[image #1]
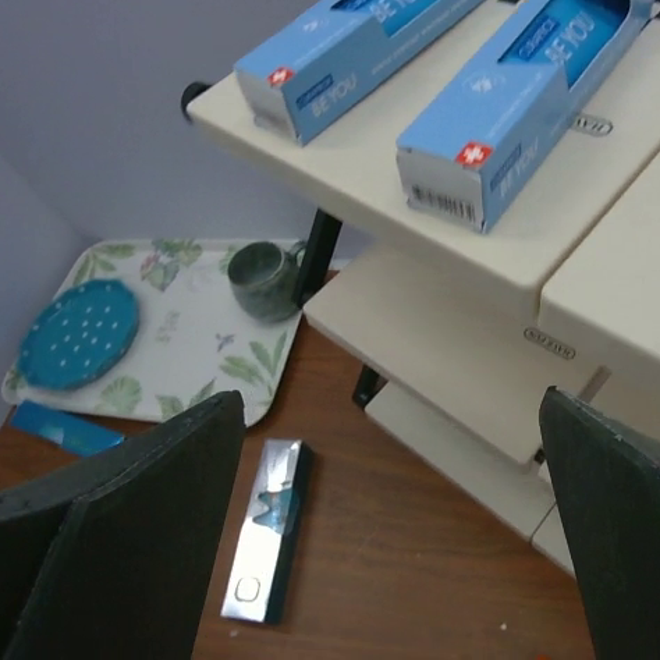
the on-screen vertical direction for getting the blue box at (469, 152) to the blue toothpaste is up
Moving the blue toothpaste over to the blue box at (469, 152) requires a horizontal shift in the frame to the left.
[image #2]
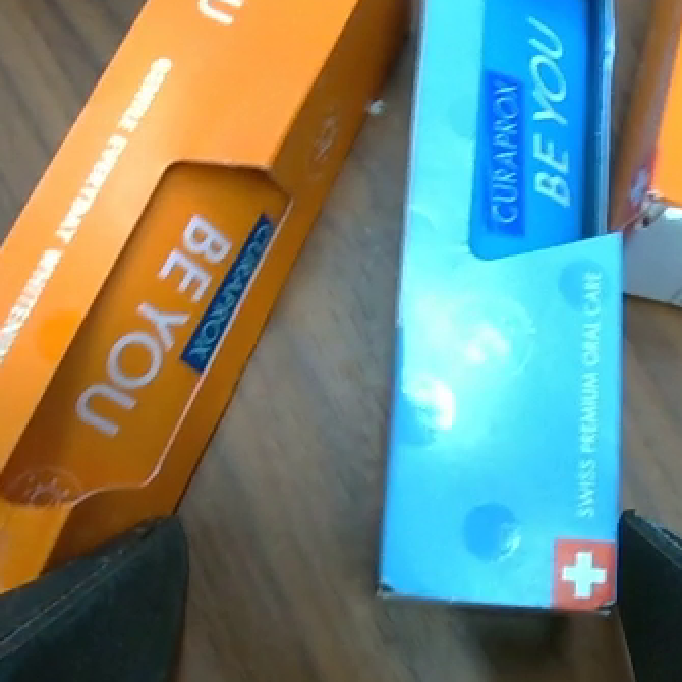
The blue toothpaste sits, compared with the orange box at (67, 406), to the right in the photo.
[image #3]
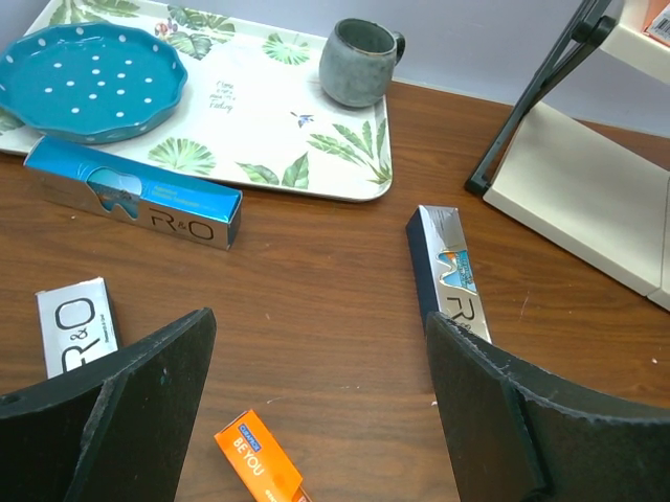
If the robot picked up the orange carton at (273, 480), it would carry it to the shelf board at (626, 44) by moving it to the right in the frame.
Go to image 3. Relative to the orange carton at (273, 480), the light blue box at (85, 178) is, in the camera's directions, 0.182 meters to the left, 0.225 meters up and 0.081 meters forward.
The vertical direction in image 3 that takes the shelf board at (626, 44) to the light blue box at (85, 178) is down.
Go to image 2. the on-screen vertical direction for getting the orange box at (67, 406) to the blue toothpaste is up
